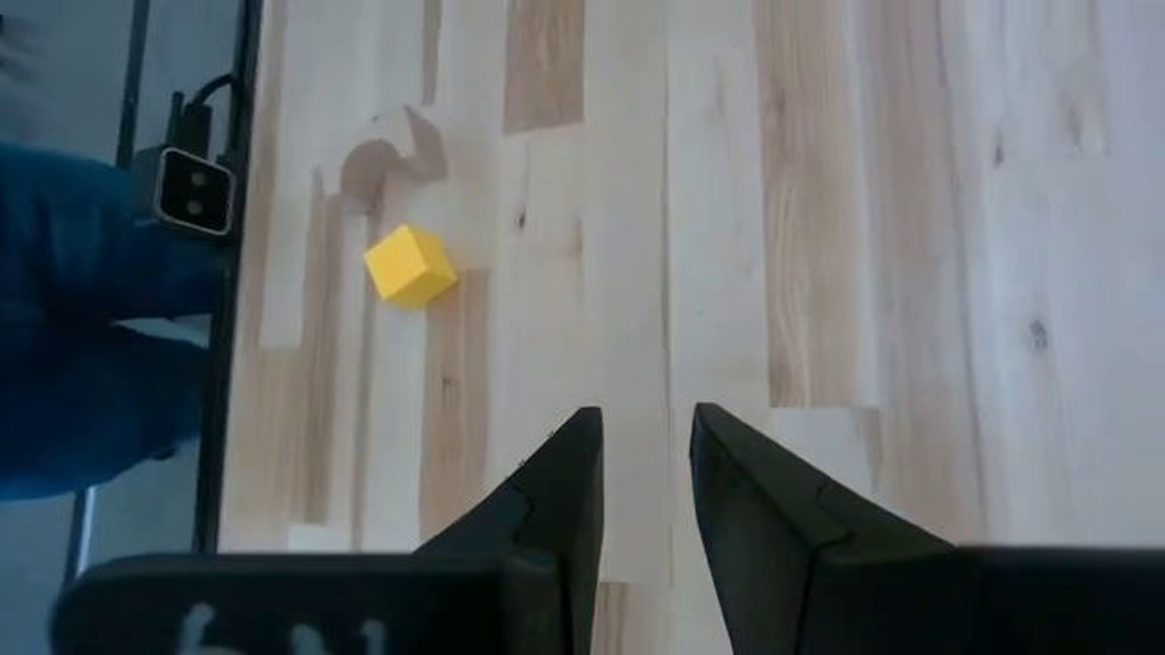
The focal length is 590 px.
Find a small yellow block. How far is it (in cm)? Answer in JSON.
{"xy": [406, 261], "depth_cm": 29.5}
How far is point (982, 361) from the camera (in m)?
0.232
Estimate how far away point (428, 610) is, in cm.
3.6
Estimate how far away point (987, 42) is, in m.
0.247
